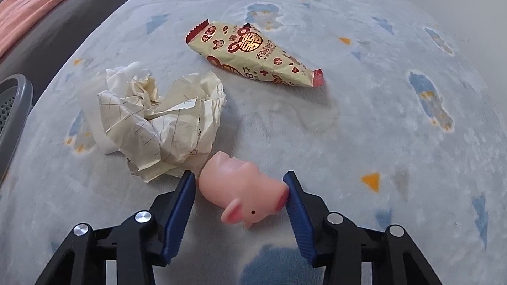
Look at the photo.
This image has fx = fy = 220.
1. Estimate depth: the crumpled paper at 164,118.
11.3 centimetres
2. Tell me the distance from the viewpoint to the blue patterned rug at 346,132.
14.9 centimetres
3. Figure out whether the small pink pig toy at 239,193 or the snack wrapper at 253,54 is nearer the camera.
the small pink pig toy
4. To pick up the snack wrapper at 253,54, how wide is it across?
4.0 centimetres
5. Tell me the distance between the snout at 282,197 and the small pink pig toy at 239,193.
2.2 centimetres
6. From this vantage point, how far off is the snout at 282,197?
10.2 centimetres
